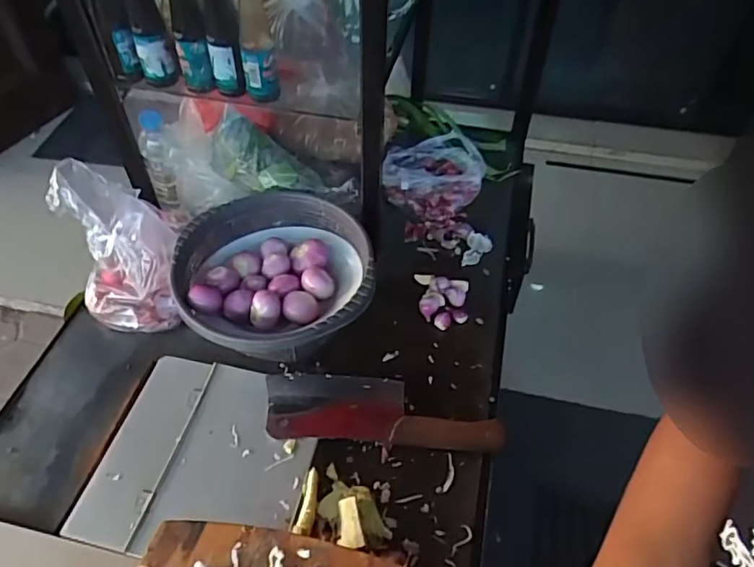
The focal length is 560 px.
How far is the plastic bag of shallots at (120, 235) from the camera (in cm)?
75.1
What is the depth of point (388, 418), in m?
0.674
